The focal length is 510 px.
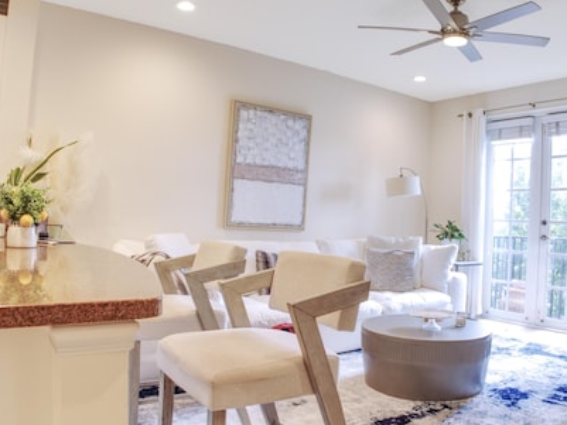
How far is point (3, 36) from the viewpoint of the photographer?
148 inches

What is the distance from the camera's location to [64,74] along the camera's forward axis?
13.4ft

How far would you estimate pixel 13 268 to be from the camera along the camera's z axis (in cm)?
132

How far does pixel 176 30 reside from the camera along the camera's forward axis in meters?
4.52

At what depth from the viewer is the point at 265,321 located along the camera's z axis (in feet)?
11.5

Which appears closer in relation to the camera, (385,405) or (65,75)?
(385,405)

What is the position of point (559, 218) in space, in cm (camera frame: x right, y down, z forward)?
(295, 6, 514)

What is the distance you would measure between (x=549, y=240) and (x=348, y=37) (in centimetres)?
305

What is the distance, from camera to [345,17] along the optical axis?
3.96 meters

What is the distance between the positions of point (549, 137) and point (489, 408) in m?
3.52

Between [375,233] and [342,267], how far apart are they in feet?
14.0

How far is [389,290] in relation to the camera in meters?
4.84

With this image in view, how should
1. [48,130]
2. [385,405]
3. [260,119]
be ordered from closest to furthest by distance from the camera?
[385,405]
[48,130]
[260,119]

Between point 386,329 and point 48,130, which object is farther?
point 48,130

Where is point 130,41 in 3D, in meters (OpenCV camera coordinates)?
(-1.22, -1.39, 4.37)

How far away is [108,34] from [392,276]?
3.21 m

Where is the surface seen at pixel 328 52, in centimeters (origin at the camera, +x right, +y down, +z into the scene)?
(44, -151, 484)

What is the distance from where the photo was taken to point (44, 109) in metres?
4.03

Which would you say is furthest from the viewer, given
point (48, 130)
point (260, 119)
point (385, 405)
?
point (260, 119)

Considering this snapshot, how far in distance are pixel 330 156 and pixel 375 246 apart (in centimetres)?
110

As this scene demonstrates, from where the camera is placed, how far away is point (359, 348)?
4.29 meters

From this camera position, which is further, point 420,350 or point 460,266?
point 460,266

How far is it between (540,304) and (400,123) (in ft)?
8.73
